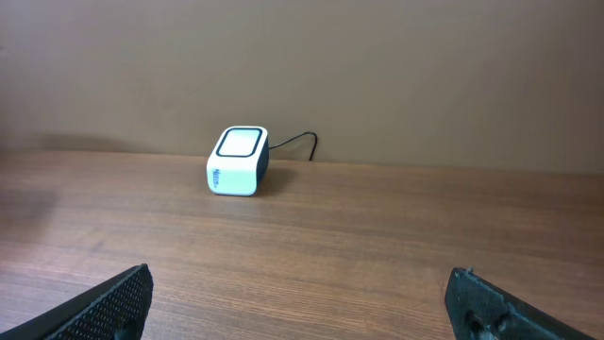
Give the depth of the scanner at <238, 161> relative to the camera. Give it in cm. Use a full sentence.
The distance from the camera to the scanner at <238, 161> is 51.0 centimeters.
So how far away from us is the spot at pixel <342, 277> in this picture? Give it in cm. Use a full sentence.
The camera sees the spot at pixel <342, 277> at a depth of 34.6 centimeters.
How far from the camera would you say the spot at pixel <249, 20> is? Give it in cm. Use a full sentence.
Looking through the camera, the spot at pixel <249, 20> is about 55.5 centimeters away.
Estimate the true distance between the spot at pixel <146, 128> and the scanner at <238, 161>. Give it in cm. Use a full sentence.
The Euclidean distance from the spot at pixel <146, 128> to the scanner at <238, 161> measures 33.3 centimeters.
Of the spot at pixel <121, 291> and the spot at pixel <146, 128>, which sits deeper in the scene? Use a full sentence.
Out of the spot at pixel <121, 291> and the spot at pixel <146, 128>, the one further from the camera is the spot at pixel <146, 128>.
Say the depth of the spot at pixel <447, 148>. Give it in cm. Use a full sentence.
The image puts the spot at pixel <447, 148> at a depth of 57.7 centimeters.
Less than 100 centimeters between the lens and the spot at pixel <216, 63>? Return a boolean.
True
